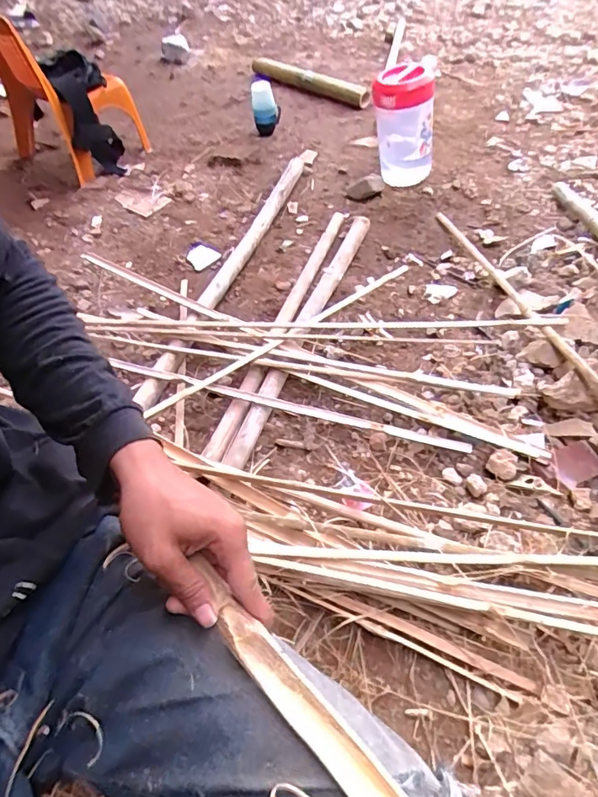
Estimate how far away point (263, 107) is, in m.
1.612
